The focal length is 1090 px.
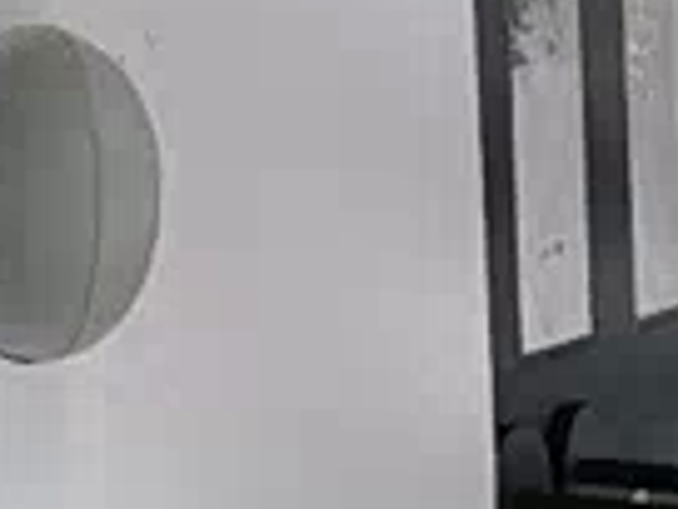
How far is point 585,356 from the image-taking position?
265.5 cm

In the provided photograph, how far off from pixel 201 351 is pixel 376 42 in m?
0.152

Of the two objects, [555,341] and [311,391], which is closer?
[311,391]

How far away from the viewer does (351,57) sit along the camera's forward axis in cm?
40.4

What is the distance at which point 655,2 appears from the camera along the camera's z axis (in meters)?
3.165

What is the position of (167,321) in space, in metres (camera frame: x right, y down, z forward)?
(-0.052, 0.020, 0.322)

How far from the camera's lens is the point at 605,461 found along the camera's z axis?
8.251 feet

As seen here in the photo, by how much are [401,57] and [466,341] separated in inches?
5.07

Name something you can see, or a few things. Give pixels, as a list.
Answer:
- pale scanner (57, 197)

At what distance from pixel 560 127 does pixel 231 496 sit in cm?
230.1

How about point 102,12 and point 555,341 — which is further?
point 555,341

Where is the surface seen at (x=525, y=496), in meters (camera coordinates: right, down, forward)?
(0.369, 0.482, 2.200)

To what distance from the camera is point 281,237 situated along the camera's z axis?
36.8 centimetres

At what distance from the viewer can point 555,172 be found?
2.509 metres

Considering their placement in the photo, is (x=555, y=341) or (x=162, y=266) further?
(x=555, y=341)

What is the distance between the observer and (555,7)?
2.522 meters

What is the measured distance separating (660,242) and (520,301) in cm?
98.3

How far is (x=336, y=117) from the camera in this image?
1.298 ft
